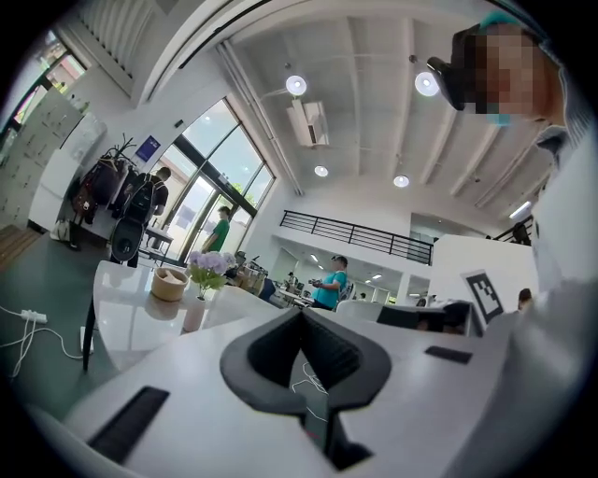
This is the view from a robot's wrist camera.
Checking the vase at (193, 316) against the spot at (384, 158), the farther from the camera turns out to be the spot at (384, 158).
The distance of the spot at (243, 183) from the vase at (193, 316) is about 521 centimeters.
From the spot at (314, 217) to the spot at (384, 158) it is 405 centimeters.
